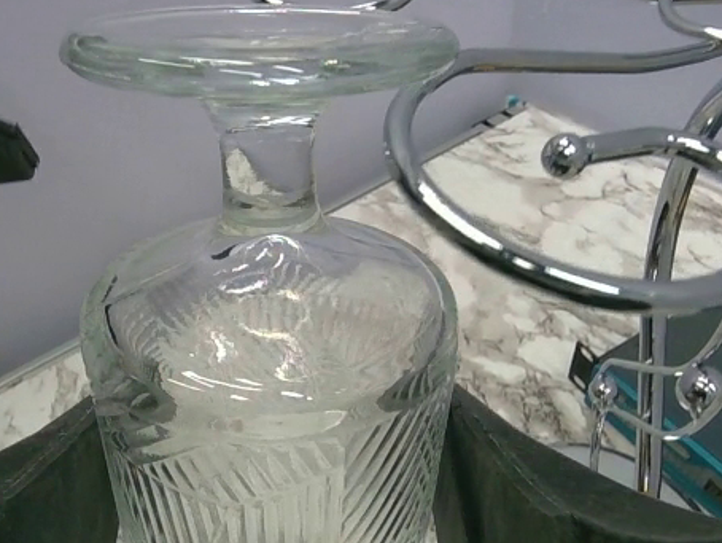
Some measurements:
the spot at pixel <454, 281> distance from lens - 0.54 m
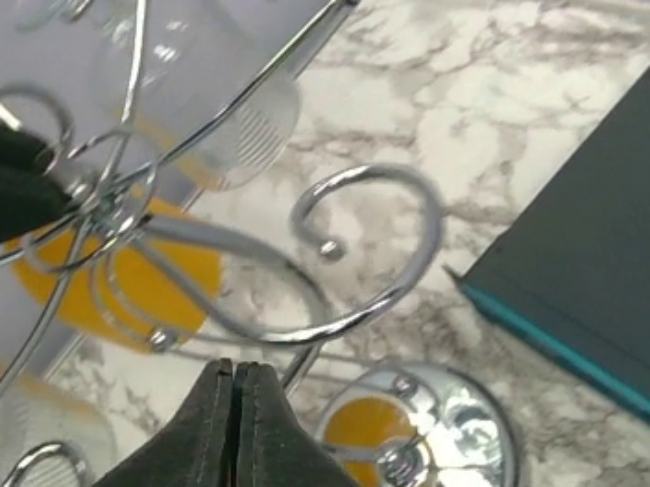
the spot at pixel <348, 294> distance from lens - 0.56 m
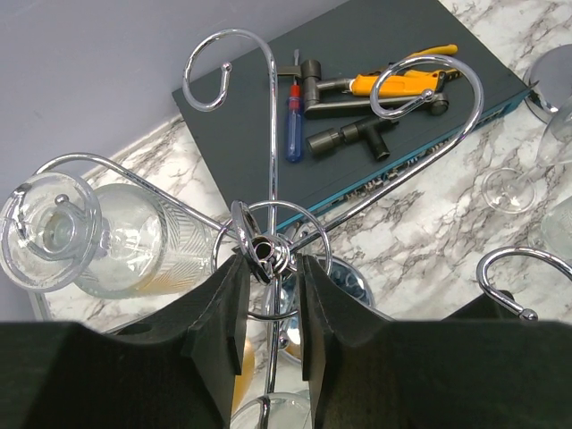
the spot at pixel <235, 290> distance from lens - 0.12 m
